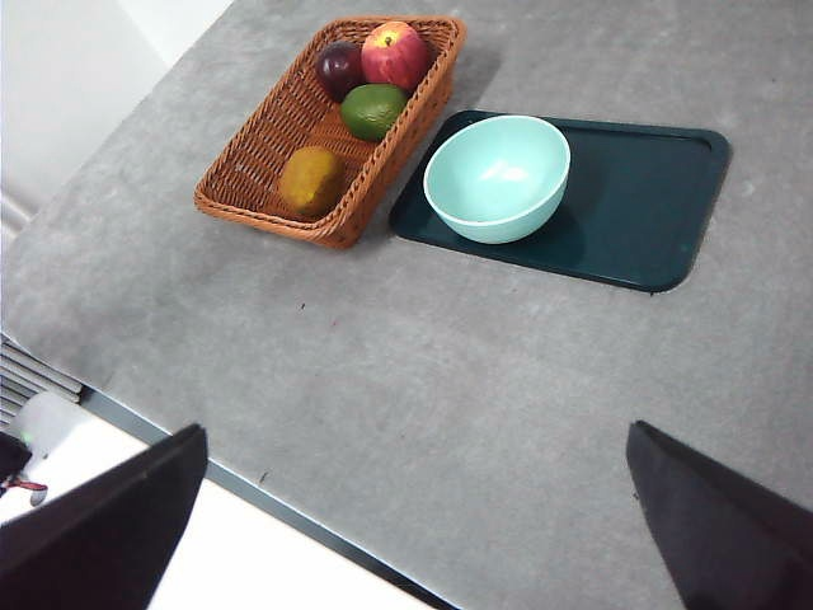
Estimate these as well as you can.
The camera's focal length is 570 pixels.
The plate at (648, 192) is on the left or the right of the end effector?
right
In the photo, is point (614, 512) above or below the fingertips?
below
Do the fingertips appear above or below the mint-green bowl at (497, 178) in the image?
below
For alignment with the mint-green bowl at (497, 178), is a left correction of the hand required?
no
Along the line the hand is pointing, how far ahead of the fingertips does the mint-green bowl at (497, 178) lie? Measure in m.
0.42 m
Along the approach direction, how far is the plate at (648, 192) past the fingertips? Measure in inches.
15 in
